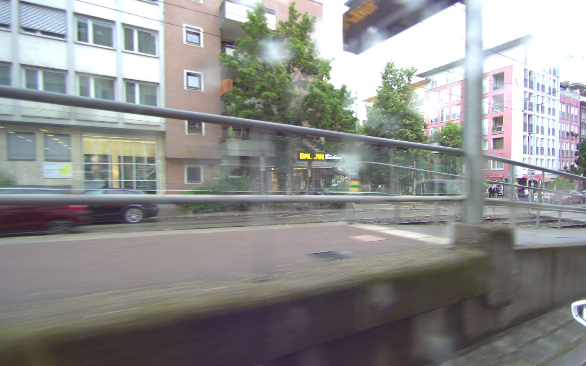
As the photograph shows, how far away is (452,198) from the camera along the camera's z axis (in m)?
2.82

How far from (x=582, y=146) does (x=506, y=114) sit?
45.5 ft

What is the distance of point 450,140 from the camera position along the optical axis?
5.30 meters

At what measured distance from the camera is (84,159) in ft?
4.43

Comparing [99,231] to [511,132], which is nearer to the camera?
[99,231]

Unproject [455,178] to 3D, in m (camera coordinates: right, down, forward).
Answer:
(1.53, -0.06, 2.86)

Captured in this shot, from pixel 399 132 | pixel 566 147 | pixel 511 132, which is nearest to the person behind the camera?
pixel 399 132

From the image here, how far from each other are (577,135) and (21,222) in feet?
241

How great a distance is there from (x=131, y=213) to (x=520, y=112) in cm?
5010

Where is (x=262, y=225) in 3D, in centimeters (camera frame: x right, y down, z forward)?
(-42, 50, 384)

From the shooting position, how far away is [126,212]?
12.4 metres

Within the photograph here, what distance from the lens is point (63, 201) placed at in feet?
28.6

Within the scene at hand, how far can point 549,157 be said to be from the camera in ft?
154

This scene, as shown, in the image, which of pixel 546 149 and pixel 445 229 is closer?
pixel 445 229

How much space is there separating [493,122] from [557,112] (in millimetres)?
12934

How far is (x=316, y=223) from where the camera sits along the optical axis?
409 centimetres

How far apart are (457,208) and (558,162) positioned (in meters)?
62.5

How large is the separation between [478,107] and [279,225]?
252 cm

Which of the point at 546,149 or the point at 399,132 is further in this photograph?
the point at 546,149

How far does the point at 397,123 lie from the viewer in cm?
2967

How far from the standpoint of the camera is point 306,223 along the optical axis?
4.14 metres

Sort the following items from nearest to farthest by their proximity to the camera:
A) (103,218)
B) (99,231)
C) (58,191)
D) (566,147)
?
(58,191)
(99,231)
(103,218)
(566,147)

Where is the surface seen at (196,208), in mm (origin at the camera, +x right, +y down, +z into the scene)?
(-5192, 1184, 15793)
